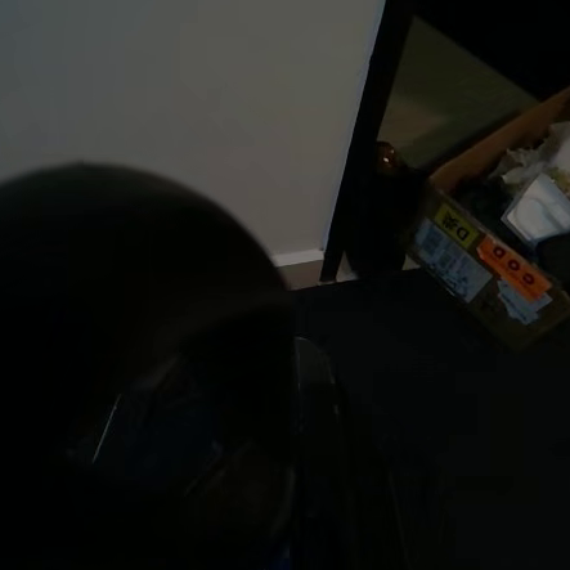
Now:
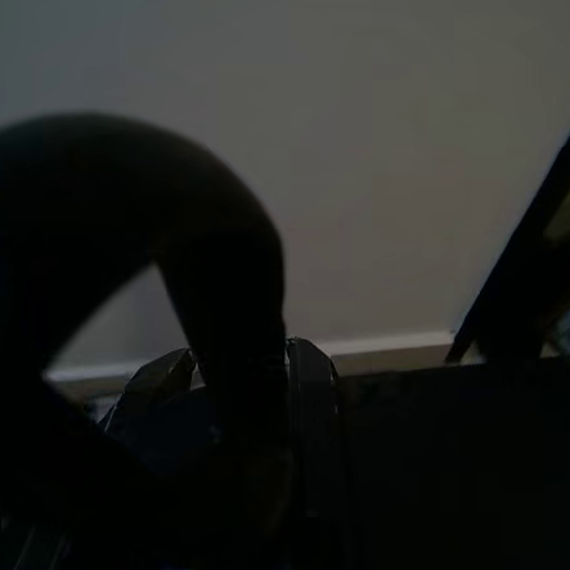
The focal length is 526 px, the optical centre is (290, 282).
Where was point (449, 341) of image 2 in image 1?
[321, 258]
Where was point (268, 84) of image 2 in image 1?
[97, 15]
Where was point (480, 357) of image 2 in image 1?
[353, 273]
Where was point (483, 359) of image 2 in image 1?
[355, 276]
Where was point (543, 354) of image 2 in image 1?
[405, 267]
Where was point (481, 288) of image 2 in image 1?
[337, 206]
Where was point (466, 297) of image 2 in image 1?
[326, 216]
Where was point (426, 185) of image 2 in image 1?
[265, 109]
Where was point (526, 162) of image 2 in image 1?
[348, 83]
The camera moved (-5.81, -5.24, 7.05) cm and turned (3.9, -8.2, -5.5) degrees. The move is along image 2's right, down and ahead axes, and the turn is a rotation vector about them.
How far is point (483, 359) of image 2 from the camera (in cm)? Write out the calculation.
In image 1: (355, 276)
Lens distortion: small
Without the rotation = (355, 276) rotated by (-3.9, 8.2, 5.5) degrees = (432, 322)
Shift in x = 432 - 483 = -51 px
Pixels from centre = 432 - 290 = 142 px
Depth = (focal length * move right - pixels from centre * move ahead) / shift = (526 * (-5.81) - 142 * 7.05) / (-51) = (-3056.06 - 1001.1) / (-51) = -4057.16 / (-51) = 79.6 cm
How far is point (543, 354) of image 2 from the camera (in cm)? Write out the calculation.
In image 1: (405, 267)
Lens distortion: small
Without the rotation = (405, 267) rotated by (-3.9, 8.2, 5.5) degrees = (486, 318)
Shift in x = 486 - 543 = -57 px
Pixels from centre = 486 - 290 = 196 px
Depth = (focal length * move right - pixels from centre * move ahead) / shift = (526 * (-5.81) - 196 * 7.05) / (-57) = (-3056.06 - 1381.8) / (-57) = -4437.86 / (-57) = 77.9 cm
